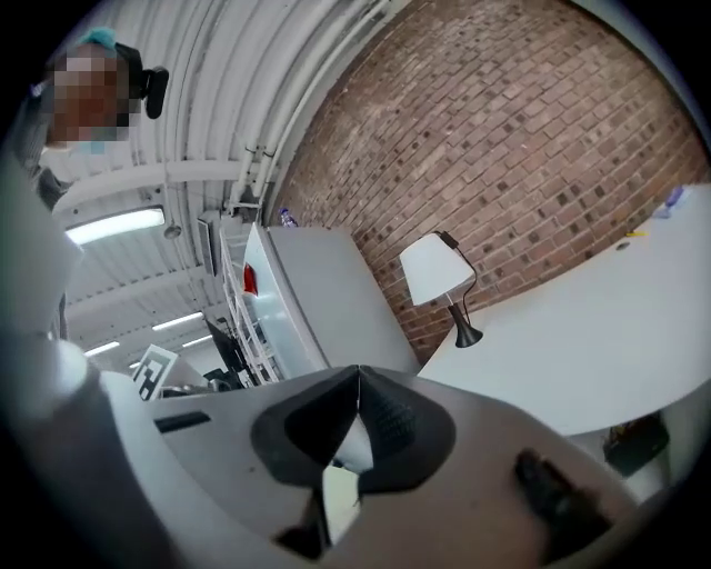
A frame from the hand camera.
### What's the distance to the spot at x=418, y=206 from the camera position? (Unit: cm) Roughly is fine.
79 centimeters

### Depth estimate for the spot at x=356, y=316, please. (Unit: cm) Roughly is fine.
77 centimeters

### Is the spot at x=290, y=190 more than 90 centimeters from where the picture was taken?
yes

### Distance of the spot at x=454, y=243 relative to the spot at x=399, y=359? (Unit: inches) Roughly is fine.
25 inches

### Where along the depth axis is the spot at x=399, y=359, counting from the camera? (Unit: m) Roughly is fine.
0.82 meters

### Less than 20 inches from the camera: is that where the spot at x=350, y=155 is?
no

